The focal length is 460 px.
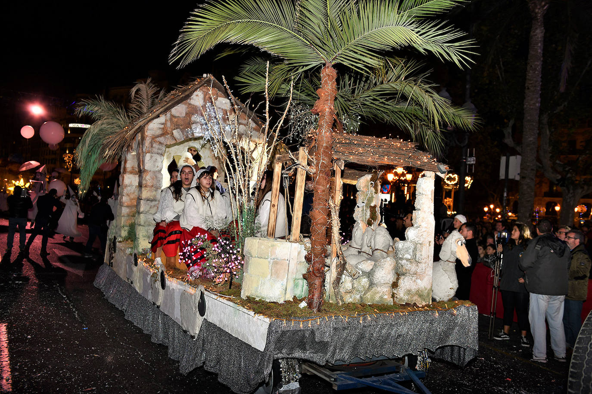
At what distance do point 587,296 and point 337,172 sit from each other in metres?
5.23

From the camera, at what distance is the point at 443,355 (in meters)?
5.93

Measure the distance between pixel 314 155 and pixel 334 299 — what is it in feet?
5.59

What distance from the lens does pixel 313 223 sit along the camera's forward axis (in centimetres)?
499

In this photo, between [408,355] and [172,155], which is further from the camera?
[172,155]

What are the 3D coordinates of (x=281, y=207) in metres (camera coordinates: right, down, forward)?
(-0.22, 0.16, 6.94)

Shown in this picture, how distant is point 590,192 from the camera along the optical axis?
17.7 m

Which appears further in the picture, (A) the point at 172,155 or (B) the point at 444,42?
(A) the point at 172,155

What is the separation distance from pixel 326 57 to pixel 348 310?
2810 mm

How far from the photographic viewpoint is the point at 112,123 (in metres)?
10.5

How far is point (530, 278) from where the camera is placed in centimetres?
688

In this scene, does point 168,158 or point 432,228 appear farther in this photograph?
point 168,158

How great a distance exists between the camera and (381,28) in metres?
4.79

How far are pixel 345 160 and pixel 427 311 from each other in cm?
201

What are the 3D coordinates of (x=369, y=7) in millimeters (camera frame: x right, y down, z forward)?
(767, -1988, 4820)

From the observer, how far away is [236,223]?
7195mm

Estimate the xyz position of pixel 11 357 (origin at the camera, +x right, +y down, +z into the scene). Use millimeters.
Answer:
(-3586, 2031, 5793)

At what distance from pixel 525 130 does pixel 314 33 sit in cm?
929

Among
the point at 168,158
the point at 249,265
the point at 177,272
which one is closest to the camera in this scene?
the point at 249,265

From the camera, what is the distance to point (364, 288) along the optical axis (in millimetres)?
5434

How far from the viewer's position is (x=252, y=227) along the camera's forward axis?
6449mm

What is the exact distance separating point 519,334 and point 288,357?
5560 millimetres

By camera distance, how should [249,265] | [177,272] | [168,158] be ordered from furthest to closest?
[168,158]
[177,272]
[249,265]
